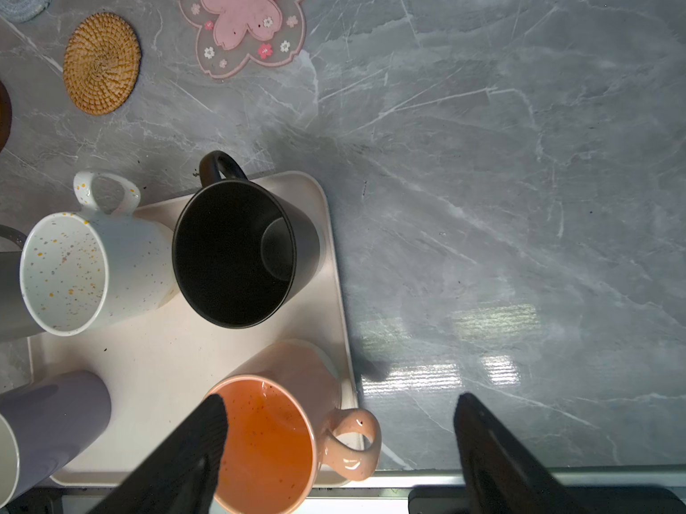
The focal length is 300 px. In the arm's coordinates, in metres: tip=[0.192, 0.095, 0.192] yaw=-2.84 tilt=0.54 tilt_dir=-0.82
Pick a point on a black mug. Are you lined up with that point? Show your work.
Black mug: at (247, 241)
Where the gripper would land: (387, 299)
Gap right in the image: about -0.121 m
Gap up in the image: about 0.049 m
Image right, in the arm's axes = (cos(yaw), sin(yaw)) = (cos(-2.84), sin(-2.84)) = (-0.955, -0.297)
Image up, in the arm's axes = (-sin(yaw), cos(yaw)) = (0.297, -0.955)
Move = gap right * image right + gap up * image up = -0.121 * (-0.955, -0.297) + 0.049 * (0.297, -0.955) = (0.130, -0.011) m
New position = tip + move = (0.192, 0.095) + (0.130, -0.011) = (0.322, 0.084) m
Length of the move = sqrt(0.130^2 + (-0.011)^2) = 0.130 m
Lined up (within 0.02 m)? 0.130 >= 0.02, so no
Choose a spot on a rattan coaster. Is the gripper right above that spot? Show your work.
Rattan coaster: at (104, 53)
Where the gripper would land: (387, 299)
Gap right in the image: about -0.314 m
Gap up in the image: about 0.250 m
Image right, in the arm's axes = (cos(yaw), sin(yaw)) = (cos(-2.84), sin(-2.84)) = (-0.955, -0.297)
Image up, in the arm's axes = (-sin(yaw), cos(yaw)) = (0.297, -0.955)
Move = gap right * image right + gap up * image up = -0.314 * (-0.955, -0.297) + 0.250 * (0.297, -0.955) = (0.374, -0.145) m
New position = tip + move = (0.192, 0.095) + (0.374, -0.145) = (0.566, -0.050) m
Length of the move = sqrt(0.374^2 + (-0.145)^2) = 0.401 m
Lined up (within 0.02 m)? 0.401 >= 0.02, so no
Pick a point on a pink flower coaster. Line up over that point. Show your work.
Pink flower coaster: at (247, 16)
Where the gripper would land: (387, 299)
Gap right in the image: about -0.137 m
Gap up in the image: about 0.263 m
Image right, in the arm's axes = (cos(yaw), sin(yaw)) = (cos(-2.84), sin(-2.84)) = (-0.955, -0.297)
Image up, in the arm's axes = (-sin(yaw), cos(yaw)) = (0.297, -0.955)
Move = gap right * image right + gap up * image up = -0.137 * (-0.955, -0.297) + 0.263 * (0.297, -0.955) = (0.209, -0.210) m
New position = tip + move = (0.192, 0.095) + (0.209, -0.210) = (0.401, -0.115) m
Length of the move = sqrt(0.209^2 + (-0.210)^2) = 0.296 m
Lined up already (within 0.02 m)? 0.296 >= 0.02, so no
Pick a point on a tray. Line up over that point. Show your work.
Tray: at (163, 354)
Where the gripper would land: (387, 299)
Gap right in the image: about -0.236 m
Gap up in the image: about -0.064 m
Image right, in the arm's axes = (cos(yaw), sin(yaw)) = (cos(-2.84), sin(-2.84)) = (-0.955, -0.297)
Image up, in the arm's axes = (-sin(yaw), cos(yaw)) = (0.297, -0.955)
Move = gap right * image right + gap up * image up = -0.236 * (-0.955, -0.297) + (-0.064) * (0.297, -0.955) = (0.206, 0.131) m
New position = tip + move = (0.192, 0.095) + (0.206, 0.131) = (0.398, 0.226) m
Length of the move = sqrt(0.206^2 + 0.131^2) = 0.244 m
Lined up already (within 0.02 m)? 0.244 >= 0.02, so no
